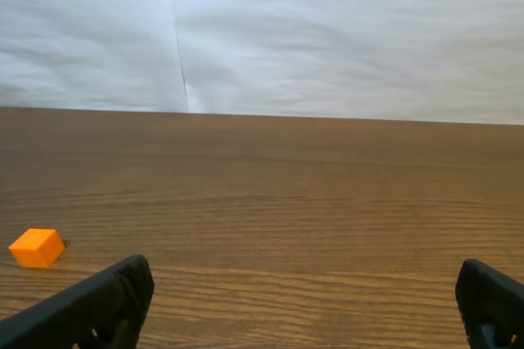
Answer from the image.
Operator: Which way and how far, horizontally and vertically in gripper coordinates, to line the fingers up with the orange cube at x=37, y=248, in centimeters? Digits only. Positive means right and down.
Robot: [-25.0, 12.4]
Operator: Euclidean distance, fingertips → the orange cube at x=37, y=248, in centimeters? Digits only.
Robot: 31.7
